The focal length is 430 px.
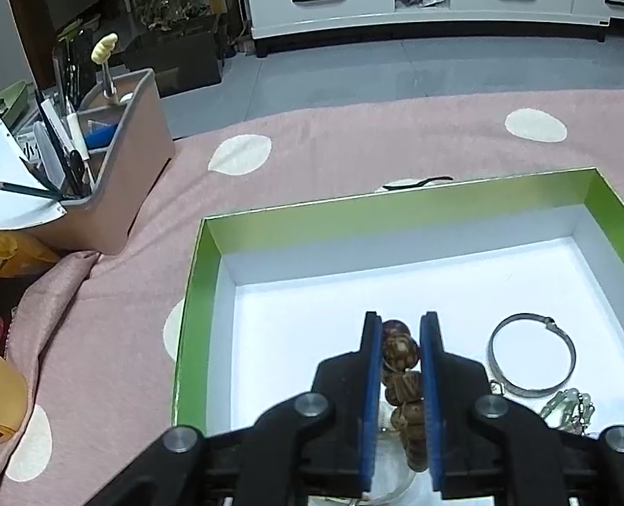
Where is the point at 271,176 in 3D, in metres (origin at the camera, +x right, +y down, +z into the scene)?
(-0.040, -0.072, 0.404)

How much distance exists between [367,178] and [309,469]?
33.1 cm

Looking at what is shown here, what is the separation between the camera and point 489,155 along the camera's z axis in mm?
376

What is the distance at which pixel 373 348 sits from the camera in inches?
4.05

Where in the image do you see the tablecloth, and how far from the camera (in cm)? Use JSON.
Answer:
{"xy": [537, 145], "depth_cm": 37.8}

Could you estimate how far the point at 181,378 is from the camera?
19.8 centimetres

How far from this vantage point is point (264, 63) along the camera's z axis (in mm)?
1644

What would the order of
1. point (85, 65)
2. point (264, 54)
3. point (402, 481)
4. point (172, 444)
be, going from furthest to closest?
point (264, 54), point (85, 65), point (402, 481), point (172, 444)

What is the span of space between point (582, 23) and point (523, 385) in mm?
1997

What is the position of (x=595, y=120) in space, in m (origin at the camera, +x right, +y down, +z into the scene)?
(0.323, -0.152, 0.392)

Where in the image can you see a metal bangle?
(530, 355)

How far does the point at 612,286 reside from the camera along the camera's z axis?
0.241 metres

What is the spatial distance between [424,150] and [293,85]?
1213 mm

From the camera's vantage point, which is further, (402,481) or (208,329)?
(208,329)

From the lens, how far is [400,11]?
1.506 m

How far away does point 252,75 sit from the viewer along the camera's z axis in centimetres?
158.4

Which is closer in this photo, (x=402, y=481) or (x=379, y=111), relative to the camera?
(x=402, y=481)

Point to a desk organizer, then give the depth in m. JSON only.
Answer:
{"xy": [123, 165], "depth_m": 0.365}

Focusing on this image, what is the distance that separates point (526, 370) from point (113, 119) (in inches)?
16.51

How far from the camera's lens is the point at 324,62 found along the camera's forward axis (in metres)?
1.566
